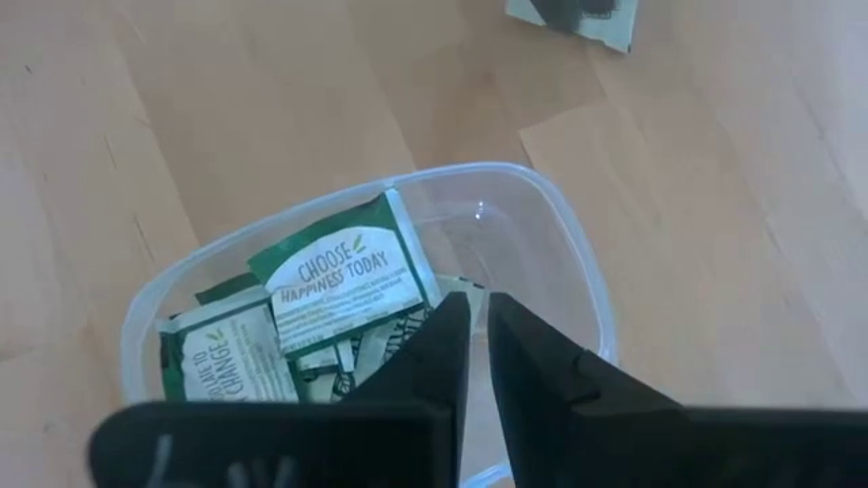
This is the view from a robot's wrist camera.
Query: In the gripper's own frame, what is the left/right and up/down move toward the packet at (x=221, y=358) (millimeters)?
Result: 77 to the left, 26 down
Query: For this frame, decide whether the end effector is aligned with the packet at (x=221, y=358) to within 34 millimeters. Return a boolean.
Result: False
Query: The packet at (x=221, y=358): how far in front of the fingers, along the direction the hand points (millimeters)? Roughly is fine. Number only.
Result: 20
